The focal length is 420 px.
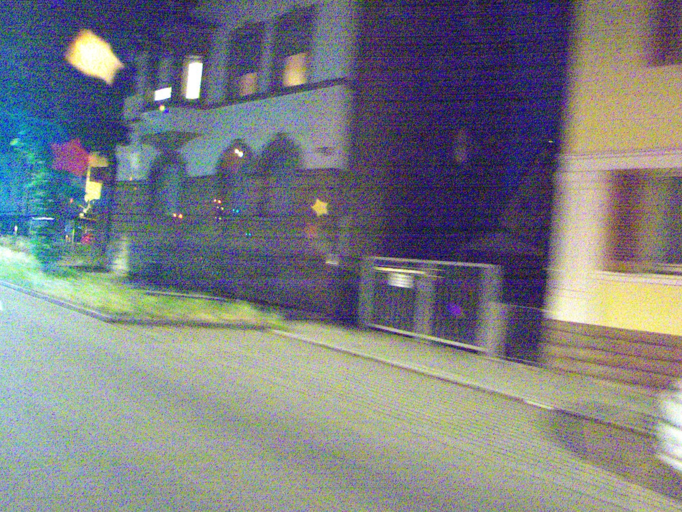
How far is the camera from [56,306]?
8340mm

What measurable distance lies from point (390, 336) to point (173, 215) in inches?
327

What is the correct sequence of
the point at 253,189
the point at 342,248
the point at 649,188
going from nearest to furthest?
the point at 649,188, the point at 342,248, the point at 253,189

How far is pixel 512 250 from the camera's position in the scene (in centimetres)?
1249

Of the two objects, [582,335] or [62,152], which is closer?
[582,335]

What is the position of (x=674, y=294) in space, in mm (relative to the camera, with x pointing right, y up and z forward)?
(4935, -546, 5894)

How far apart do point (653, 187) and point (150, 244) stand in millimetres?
12996

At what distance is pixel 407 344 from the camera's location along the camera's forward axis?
25.5 feet

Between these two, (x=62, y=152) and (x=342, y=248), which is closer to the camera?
(x=342, y=248)

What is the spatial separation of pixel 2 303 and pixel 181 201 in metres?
5.50

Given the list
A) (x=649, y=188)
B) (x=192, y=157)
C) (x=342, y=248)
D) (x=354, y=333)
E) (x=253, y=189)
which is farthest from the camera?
(x=192, y=157)

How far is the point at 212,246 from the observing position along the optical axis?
1186 centimetres

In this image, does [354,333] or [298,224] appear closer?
[354,333]

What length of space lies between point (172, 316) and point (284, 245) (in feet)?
10.7

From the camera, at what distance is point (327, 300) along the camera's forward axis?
9.51 metres

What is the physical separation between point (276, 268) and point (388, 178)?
3943mm

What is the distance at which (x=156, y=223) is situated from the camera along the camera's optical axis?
13.4 metres

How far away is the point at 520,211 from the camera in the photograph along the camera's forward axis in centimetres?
3157

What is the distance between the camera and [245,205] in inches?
451

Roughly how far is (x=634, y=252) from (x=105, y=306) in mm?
8992

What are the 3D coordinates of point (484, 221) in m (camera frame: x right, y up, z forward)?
(6.72, 1.56, 19.33)

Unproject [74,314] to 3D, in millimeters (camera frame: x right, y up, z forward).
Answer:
(-4730, -1001, 7801)

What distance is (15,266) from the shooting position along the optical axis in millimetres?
12270
